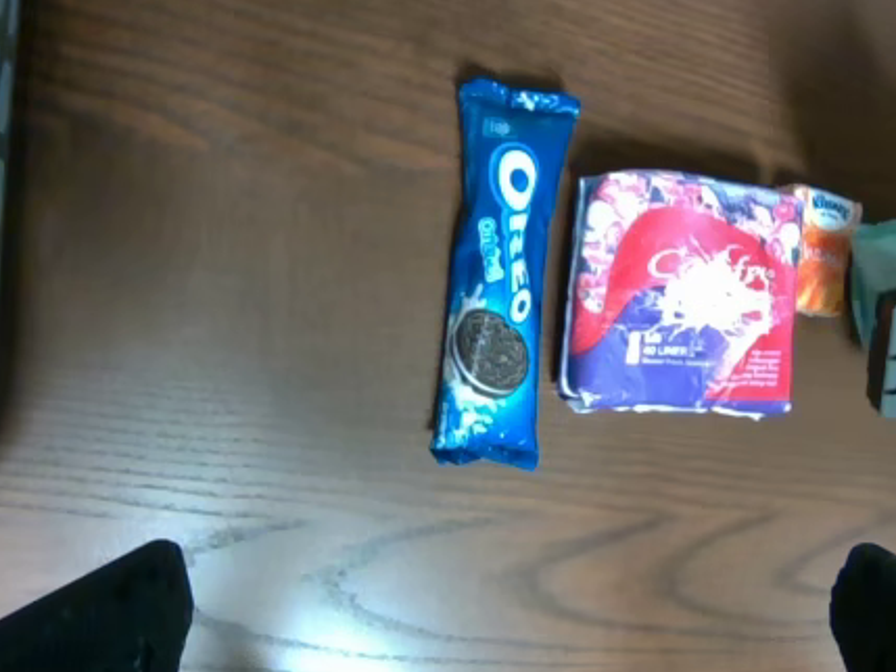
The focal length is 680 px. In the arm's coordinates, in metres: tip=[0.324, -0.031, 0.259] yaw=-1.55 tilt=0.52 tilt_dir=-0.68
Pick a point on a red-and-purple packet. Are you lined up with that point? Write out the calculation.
Red-and-purple packet: at (684, 259)
Going straight down, the gripper lands at: (323, 372)
Gap right in the picture ~ 0.170 m
Gap up in the picture ~ 0.058 m
Picture right, in the arm's axes = (cos(yaw), sin(yaw)) = (cos(-1.55), sin(-1.55)) = (0.021, -1.000)
Picture up, in the arm's axes = (-sin(yaw), cos(yaw)) = (1.000, 0.021)
Move = gap right * picture right + gap up * picture up = 0.170 * (0.021, -1.000) + 0.058 * (1.000, 0.021) = (0.062, -0.169) m
Target = tip + move = (0.324, -0.031) + (0.062, -0.169) = (0.386, -0.200) m
Distance to move = sqrt(0.062**2 + (-0.169)**2) = 0.180 m
Lined up (within 0.02 m)? 0.180 >= 0.02, so no
